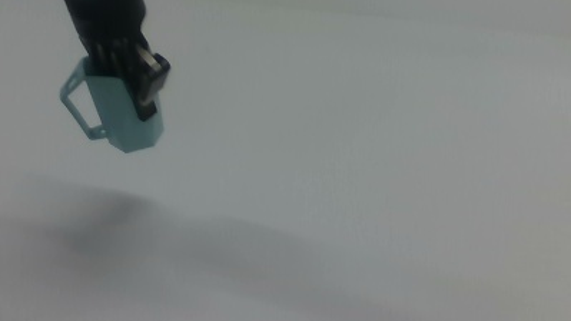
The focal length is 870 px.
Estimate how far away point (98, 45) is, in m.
0.889
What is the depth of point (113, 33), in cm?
84.0
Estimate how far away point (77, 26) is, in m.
0.848
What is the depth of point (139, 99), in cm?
92.1
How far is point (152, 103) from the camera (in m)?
0.926
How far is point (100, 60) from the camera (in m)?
0.931
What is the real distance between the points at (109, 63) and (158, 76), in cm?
6.2
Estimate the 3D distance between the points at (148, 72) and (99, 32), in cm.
6.1
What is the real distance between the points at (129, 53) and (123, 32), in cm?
2.8
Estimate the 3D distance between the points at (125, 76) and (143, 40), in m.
0.051
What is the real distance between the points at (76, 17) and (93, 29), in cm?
2.1
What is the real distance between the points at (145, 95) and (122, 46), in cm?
6.0
